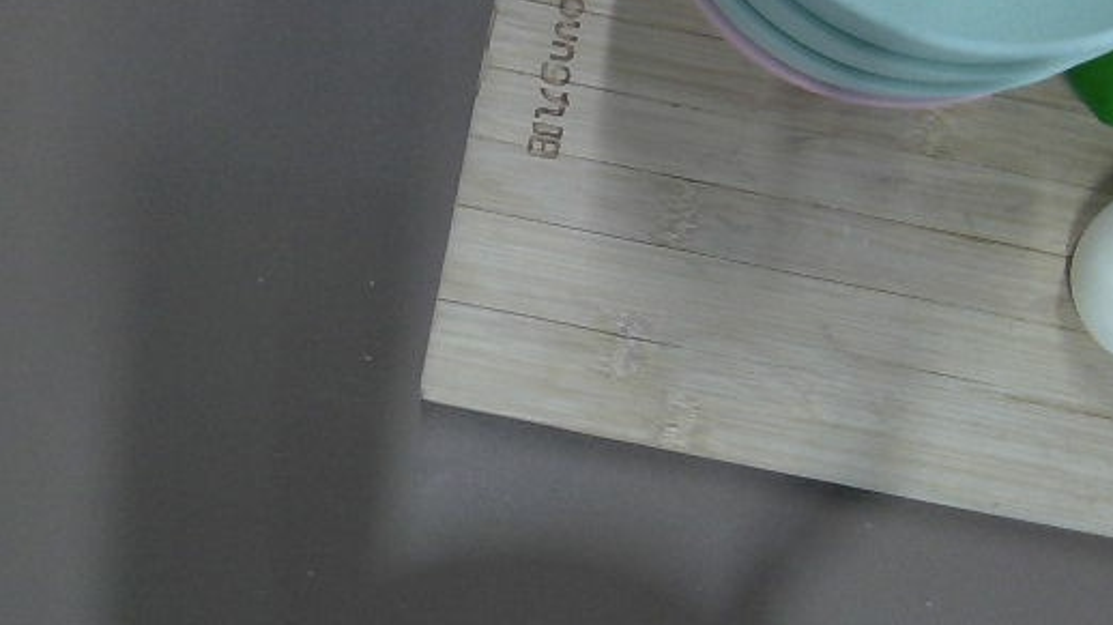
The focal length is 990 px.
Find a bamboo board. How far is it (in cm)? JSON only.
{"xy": [716, 260], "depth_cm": 31.5}
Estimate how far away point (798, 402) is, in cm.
31.9
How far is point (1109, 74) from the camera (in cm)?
27.7
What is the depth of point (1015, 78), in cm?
21.8
